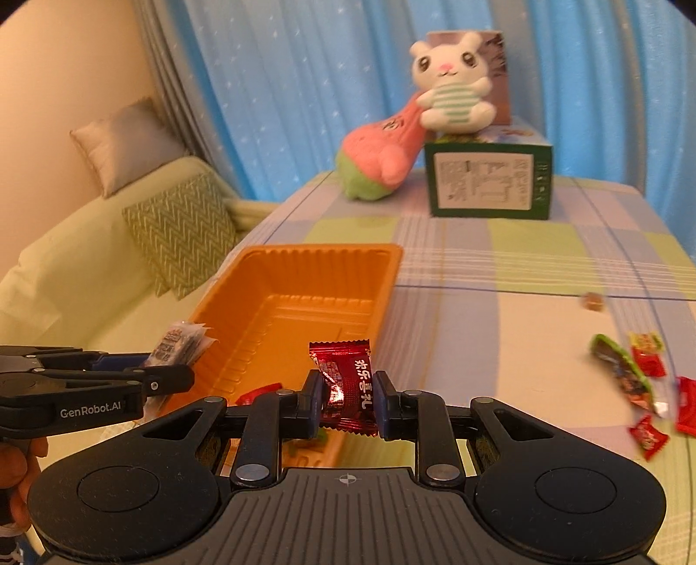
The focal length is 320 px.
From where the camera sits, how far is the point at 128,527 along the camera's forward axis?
0.114 feet

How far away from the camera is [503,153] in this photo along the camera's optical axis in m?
0.41

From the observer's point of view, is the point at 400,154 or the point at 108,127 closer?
the point at 400,154

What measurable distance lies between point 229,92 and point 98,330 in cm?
109.5

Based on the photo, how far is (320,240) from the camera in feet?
1.75

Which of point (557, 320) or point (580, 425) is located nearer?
point (580, 425)

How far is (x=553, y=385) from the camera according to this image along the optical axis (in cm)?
25.7

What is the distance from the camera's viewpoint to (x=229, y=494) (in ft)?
0.17

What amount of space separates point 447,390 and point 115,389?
0.867ft

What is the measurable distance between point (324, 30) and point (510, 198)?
709mm

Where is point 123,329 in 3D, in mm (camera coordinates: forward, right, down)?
(1053, -873, 111)

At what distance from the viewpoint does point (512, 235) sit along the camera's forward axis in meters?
0.44

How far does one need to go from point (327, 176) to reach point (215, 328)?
55.3 cm

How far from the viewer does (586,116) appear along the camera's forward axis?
0.54 meters

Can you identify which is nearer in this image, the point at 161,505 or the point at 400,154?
the point at 161,505

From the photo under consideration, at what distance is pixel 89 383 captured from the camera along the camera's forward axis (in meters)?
0.12

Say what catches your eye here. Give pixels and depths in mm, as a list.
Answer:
- dark red candy wrapper [346,383]: 138 mm
- green box [490,181]: 445 mm
- small brown candy [593,301]: 304 mm

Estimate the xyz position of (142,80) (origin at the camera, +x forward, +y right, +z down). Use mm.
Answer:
(1099, -1022, -1100)
